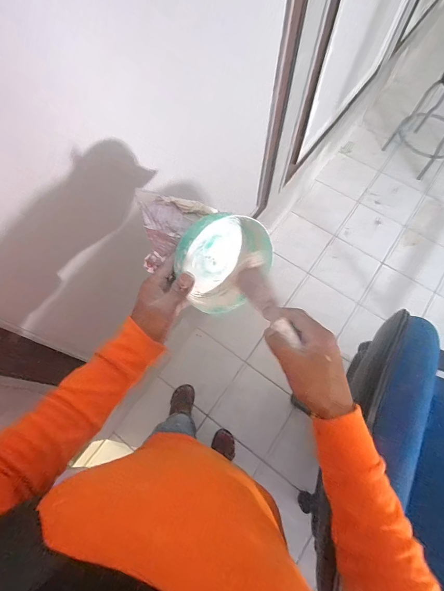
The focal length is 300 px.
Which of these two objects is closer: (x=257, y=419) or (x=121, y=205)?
(x=121, y=205)

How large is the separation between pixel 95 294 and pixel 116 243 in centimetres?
11.3

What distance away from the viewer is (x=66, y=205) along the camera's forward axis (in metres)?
0.46

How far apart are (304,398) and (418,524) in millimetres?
1049

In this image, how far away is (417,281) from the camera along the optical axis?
5.394ft

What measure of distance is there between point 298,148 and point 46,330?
44.16 inches

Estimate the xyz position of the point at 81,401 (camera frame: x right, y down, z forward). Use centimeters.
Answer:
(-18.3, 13.9, 38.8)

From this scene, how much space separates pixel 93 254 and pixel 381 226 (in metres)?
1.65

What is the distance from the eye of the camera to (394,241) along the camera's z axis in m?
1.69

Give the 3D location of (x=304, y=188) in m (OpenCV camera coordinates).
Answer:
(0.482, -0.628, 1.740)

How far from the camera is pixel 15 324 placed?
0.50 metres

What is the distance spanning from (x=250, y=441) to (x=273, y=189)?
43.15 inches

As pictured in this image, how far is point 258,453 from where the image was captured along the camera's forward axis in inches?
50.81

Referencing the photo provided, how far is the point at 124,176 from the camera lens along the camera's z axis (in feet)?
1.65

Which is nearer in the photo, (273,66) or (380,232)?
(273,66)

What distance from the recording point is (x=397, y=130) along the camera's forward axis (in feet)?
6.35

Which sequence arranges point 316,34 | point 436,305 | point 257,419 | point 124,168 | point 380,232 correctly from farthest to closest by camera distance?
point 380,232
point 436,305
point 257,419
point 316,34
point 124,168

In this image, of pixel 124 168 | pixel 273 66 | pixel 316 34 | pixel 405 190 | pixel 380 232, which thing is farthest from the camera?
pixel 405 190

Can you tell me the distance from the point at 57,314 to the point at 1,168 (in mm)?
255

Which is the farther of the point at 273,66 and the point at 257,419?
the point at 257,419

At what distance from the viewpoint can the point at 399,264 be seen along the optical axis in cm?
168.3

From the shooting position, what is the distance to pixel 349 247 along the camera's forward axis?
58.54 inches

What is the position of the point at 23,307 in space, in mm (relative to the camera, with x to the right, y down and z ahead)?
(-330, 20, 494)
